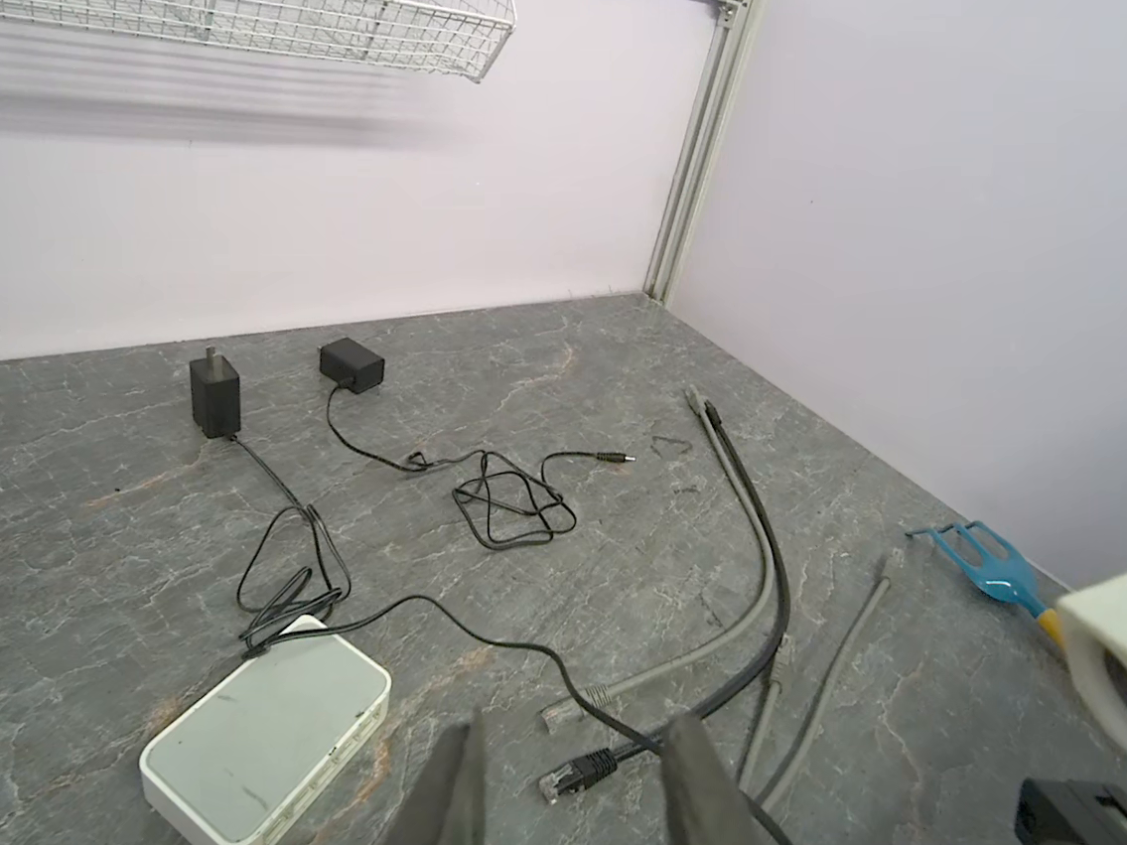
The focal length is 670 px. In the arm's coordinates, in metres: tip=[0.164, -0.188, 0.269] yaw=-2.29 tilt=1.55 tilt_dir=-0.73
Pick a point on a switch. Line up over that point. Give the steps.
Switch: pixel (266, 734)
Where the gripper would land: below the picture
Offset right in the picture ≈ -0.088 m
Offset up in the picture ≈ 0.157 m
Picture right, in the arm's axes = (cos(yaw), sin(yaw)) = (cos(-2.29), sin(-2.29)) = (-0.659, -0.752)
Picture up, in the arm's axes = (-sin(yaw), cos(yaw)) = (0.752, -0.659)
Move = offset right * picture right + offset up * picture up = -0.088 * (-0.659, -0.752) + 0.157 * (0.752, -0.659) = (0.176, -0.037) m
Target = tip + move = (0.164, -0.188) + (0.176, -0.037) = (0.340, -0.225) m
Distance to move = sqrt(0.176^2 + (-0.037)^2) = 0.180 m
Already lined up (within 0.02 m)? 0.180 >= 0.02, so no
